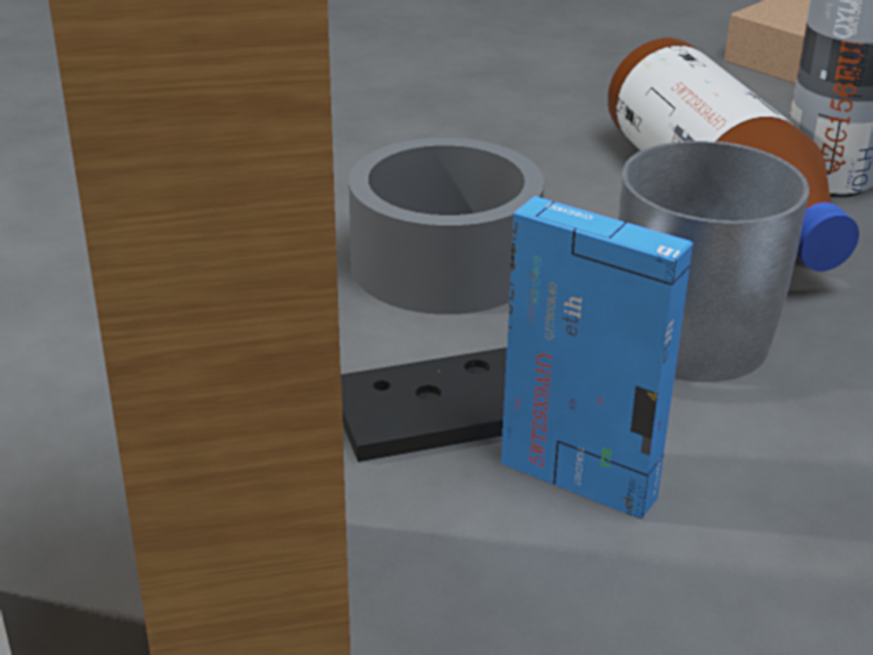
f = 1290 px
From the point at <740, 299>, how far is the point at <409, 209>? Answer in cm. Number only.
19.8
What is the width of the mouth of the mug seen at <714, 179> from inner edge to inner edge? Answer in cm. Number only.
7.5
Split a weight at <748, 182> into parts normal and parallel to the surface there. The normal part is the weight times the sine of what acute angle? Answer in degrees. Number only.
1
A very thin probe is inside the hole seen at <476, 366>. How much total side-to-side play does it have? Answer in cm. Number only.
1.1
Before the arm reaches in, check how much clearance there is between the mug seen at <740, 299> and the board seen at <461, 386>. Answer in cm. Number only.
2.0
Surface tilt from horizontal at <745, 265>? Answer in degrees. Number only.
89
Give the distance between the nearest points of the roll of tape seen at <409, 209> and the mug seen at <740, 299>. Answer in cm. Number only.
4.5
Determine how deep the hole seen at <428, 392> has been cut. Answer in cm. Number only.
0.4
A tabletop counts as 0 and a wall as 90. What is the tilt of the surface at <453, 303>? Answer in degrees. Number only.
90
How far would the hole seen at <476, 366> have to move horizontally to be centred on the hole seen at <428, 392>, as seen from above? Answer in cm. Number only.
2.8
